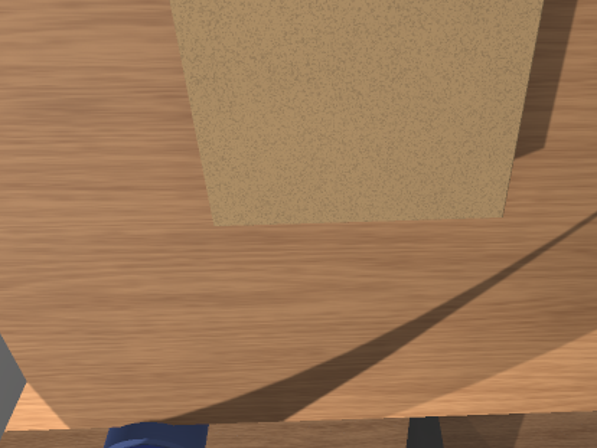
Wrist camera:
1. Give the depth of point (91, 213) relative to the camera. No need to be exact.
410 millimeters
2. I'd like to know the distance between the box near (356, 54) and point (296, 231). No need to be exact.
156 millimeters
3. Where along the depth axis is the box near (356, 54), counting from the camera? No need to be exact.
285 millimeters
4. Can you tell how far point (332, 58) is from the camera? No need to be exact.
287 millimeters
